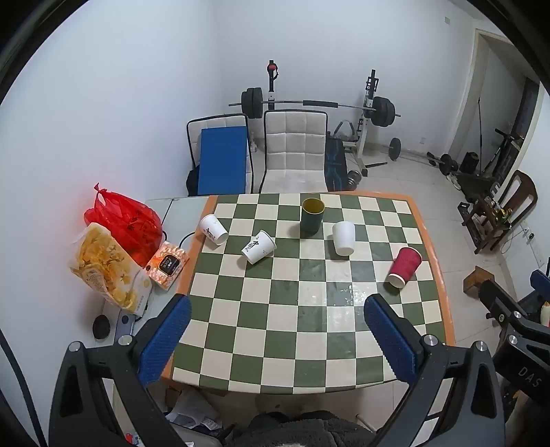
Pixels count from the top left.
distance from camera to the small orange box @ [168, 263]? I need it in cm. 57.4 centimetres
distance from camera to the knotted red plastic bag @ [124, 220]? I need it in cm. 53.4 centimetres
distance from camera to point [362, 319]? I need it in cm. 51.1 centimetres
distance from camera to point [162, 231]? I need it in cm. 69.4 centimetres
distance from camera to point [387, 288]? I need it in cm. 56.0 centimetres
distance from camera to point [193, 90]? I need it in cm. 111.3 centimetres
